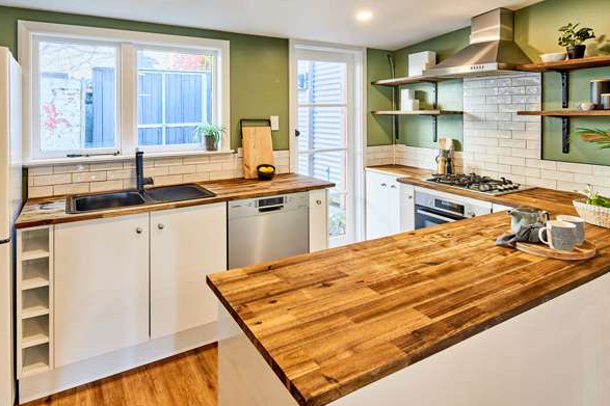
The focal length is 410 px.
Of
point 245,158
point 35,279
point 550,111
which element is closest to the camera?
point 35,279

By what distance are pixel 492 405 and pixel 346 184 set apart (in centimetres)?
332

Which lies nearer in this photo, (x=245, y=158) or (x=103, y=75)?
(x=103, y=75)

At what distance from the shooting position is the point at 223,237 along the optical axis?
2789mm

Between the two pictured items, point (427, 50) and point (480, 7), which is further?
point (427, 50)

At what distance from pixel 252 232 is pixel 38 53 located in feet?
6.15

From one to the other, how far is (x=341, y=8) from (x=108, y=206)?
85.4 inches

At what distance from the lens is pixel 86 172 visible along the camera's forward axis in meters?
2.91

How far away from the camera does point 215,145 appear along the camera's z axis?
11.1 ft

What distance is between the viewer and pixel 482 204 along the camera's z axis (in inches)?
113

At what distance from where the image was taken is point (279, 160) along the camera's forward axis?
3775 millimetres

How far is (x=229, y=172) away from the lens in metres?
3.51

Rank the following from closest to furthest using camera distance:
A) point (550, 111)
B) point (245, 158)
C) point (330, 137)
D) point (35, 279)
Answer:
1. point (35, 279)
2. point (550, 111)
3. point (245, 158)
4. point (330, 137)

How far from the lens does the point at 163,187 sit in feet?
10.4

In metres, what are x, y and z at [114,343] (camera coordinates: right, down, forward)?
(-1.12, 0.82, 2.45)

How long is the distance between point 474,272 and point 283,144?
2.60 meters

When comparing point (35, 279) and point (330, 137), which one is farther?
point (330, 137)

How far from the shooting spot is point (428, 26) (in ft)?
11.4

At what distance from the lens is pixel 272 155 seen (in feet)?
12.0

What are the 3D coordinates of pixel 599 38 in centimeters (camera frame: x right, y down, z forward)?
(189, -106, 266)

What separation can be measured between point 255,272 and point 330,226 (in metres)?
2.91

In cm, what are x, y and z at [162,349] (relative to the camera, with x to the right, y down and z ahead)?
(-91, 93, 265)

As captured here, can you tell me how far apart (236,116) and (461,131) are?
202 centimetres
